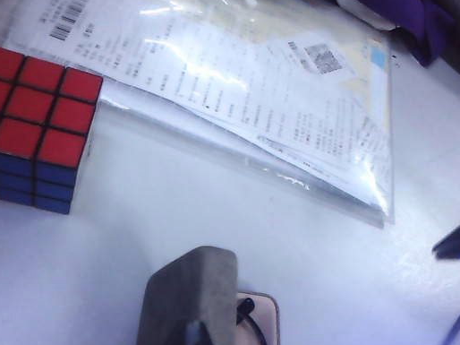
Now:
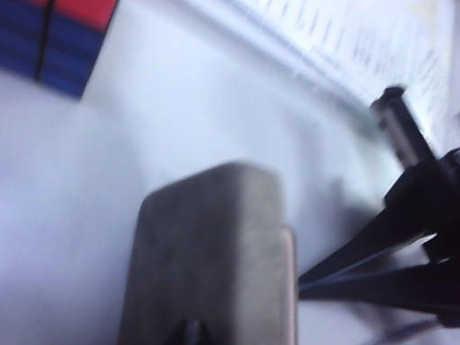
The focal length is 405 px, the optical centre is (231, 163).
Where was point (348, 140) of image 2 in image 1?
[302, 206]
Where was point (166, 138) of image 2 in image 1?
[142, 231]
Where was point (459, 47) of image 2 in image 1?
[397, 107]
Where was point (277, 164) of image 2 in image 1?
[240, 237]
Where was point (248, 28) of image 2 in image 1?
[202, 129]
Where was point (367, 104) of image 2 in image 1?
[313, 173]
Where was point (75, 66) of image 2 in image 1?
[60, 191]
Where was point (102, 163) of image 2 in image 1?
[90, 260]
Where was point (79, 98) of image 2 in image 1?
[67, 211]
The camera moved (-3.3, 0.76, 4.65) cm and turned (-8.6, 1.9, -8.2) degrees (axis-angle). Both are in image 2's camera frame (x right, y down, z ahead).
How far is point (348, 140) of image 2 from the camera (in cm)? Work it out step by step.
In image 1: (302, 206)
Lens distortion: small
Corrected for the turn = (302, 206) rotated by (8.6, -1.9, 8.2) degrees = (285, 154)
Disparity in x = 285 - 348 = -63 px
Pixels from centre = 285 - 231 = 54 px
Depth = (focal length × move right - pixels from centre × move ahead) / disparity = (405 × (-3.3) - 54 × 4.65) / (-63) = (-1336.5 - 251.1) / (-63) = -1587.6 / (-63) = 25.2 cm
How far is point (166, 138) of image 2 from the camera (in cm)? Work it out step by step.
In image 1: (142, 231)
Lens distortion: small
Corrected for the turn = (142, 231) rotated by (8.6, -1.9, 8.2) degrees = (124, 156)
Disparity in x = 124 - 166 = -42 px
Pixels from centre = 124 - 231 = -107 px
Depth = (focal length × move right - pixels from centre × move ahead) / disparity = (405 × (-3.3) - (-107) × 4.65) / (-42) = (-1336.5 - (-497.55)) / (-42) = -838.95 / (-42) = 20.0 cm
